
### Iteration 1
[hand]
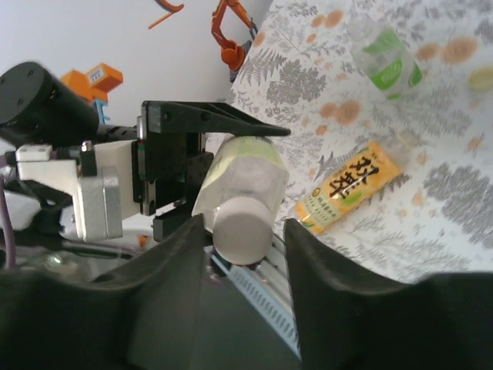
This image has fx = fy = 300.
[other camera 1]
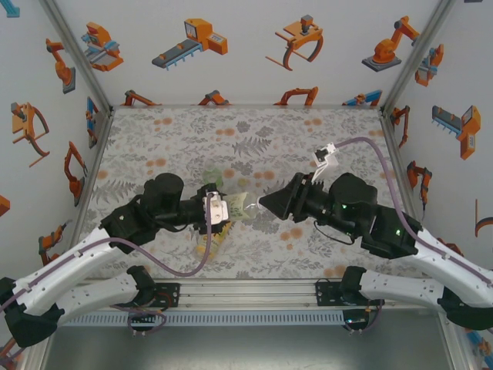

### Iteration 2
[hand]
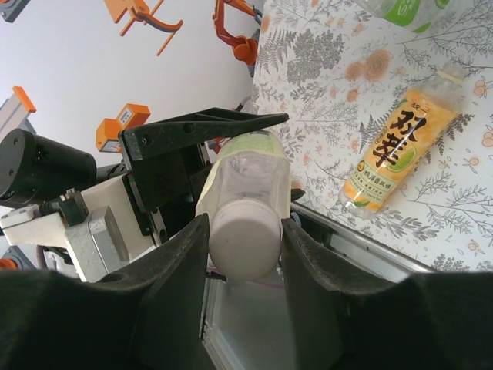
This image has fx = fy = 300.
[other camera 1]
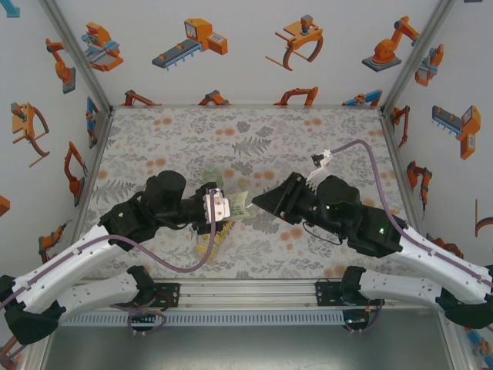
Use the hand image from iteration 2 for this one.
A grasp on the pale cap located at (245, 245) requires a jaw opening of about 1.2 in.
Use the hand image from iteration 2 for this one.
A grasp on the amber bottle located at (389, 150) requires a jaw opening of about 2.2 in.
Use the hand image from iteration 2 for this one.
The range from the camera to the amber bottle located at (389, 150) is 14.5 in.
